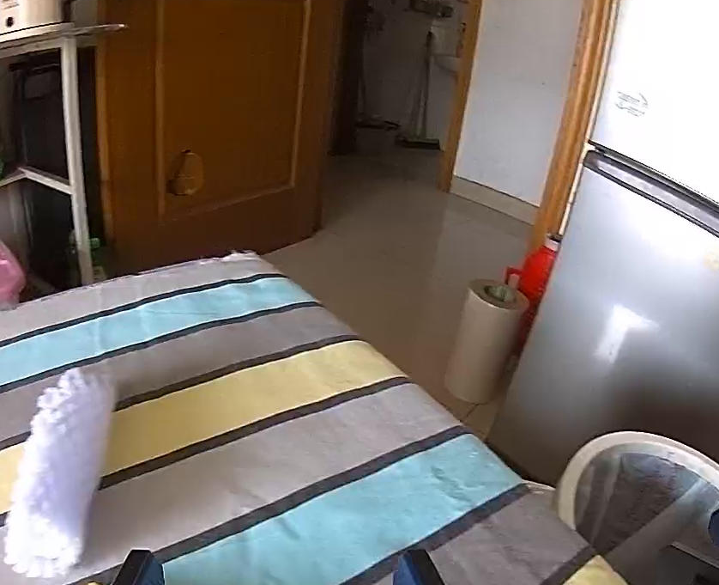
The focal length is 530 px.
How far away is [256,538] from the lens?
20.6 cm

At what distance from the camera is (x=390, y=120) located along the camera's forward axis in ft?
11.43

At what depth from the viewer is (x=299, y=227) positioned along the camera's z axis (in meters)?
1.74

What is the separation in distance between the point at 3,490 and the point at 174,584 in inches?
4.08

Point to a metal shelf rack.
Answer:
(78,131)

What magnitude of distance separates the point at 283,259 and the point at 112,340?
1.33m

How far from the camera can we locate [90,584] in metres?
0.16

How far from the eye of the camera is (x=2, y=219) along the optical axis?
1.09 meters

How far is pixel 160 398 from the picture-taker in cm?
27.6

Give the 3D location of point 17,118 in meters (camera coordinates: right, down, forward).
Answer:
(-0.789, -0.479, 1.047)

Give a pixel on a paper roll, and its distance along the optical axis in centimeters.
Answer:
[486, 338], 106.9 centimeters

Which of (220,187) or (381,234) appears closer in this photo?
(220,187)

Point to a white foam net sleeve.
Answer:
(62, 476)

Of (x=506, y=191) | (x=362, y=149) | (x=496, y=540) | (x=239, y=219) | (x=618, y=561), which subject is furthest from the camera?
(x=362, y=149)

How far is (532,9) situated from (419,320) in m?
1.72

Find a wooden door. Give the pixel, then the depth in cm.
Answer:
[220, 38], 119.3 cm

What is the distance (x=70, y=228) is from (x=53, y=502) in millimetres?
1089

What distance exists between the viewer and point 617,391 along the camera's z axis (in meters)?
0.78

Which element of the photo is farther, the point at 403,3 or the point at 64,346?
the point at 403,3

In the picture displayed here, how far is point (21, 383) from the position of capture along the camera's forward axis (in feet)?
0.88

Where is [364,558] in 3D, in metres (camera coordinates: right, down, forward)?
(0.004, 0.113, 0.205)
